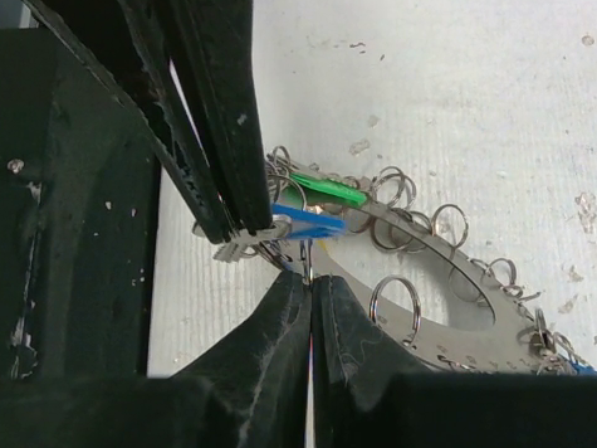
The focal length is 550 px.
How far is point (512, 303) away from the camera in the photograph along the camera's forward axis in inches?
10.60

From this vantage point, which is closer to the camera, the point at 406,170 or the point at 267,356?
the point at 267,356

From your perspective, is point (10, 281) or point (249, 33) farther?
point (10, 281)

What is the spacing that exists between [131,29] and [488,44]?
10.56 inches

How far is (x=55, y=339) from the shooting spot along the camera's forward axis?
11.16 inches

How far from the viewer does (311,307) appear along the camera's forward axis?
128 mm

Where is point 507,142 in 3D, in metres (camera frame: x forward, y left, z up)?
(0.290, -0.113, 0.044)

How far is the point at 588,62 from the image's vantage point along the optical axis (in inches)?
11.70

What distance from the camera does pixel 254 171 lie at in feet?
0.353

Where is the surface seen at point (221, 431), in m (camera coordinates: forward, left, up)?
(0.045, 0.006, -0.017)

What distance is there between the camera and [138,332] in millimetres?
283

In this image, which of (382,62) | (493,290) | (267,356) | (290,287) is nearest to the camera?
(267,356)

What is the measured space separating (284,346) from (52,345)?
0.751ft

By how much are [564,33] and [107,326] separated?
0.298 meters

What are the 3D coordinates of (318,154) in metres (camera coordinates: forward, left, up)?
(0.297, -0.011, 0.038)

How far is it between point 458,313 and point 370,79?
137 mm

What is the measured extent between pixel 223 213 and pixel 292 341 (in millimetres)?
31

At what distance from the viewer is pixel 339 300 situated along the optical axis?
0.120m

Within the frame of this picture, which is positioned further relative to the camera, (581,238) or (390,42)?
(390,42)

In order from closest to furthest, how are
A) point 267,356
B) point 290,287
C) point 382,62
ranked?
point 267,356, point 290,287, point 382,62

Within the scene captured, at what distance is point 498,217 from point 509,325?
55 mm

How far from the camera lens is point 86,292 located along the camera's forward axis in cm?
28.9

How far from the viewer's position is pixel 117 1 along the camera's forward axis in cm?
8.1
